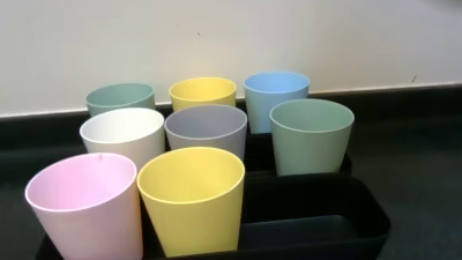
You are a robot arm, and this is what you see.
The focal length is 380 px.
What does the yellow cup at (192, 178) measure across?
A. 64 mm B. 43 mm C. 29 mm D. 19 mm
A
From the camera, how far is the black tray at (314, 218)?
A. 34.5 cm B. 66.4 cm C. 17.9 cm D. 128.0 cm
A
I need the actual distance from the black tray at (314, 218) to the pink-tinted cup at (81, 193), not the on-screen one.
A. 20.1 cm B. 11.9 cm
A
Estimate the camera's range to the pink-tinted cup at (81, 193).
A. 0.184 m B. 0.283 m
B
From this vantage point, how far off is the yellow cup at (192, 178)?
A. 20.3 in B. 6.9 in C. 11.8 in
C
